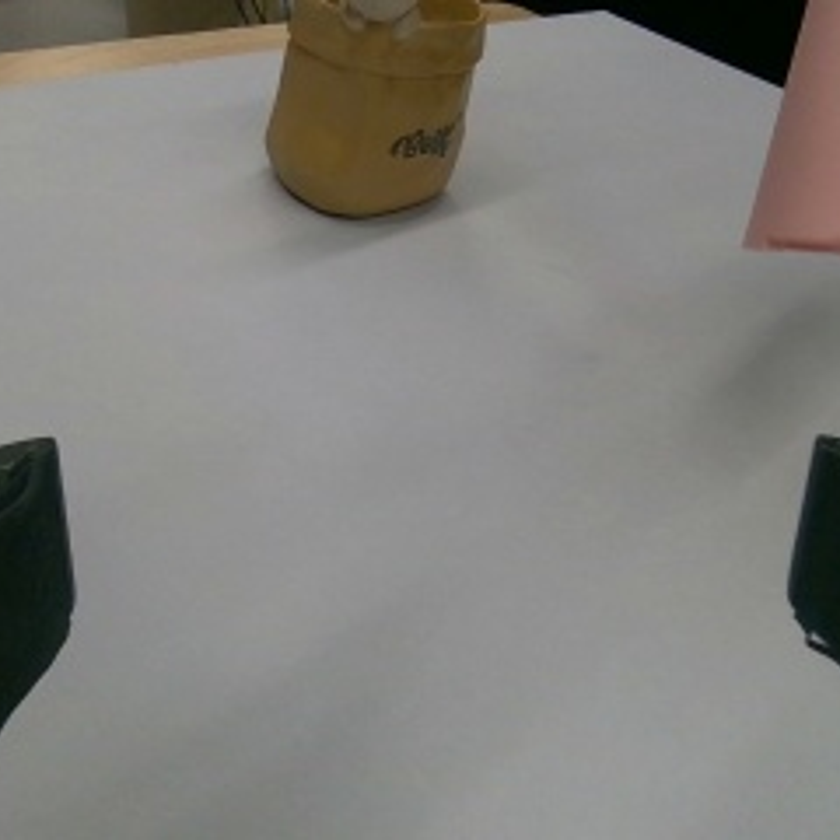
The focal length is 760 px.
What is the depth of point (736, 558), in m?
0.214
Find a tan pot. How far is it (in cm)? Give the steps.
Location: (372, 110)
Edges: (280, 83), (465, 120)
Apparent span = √((465 - 280)² + (120 - 83)²) = 189 px
Physical span ≈ 7.7 cm
Depth = focal length · physical span / apparent span = 760 · 7.7 / 189 = 31.0 cm
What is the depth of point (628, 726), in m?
0.172
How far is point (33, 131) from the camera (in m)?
0.340
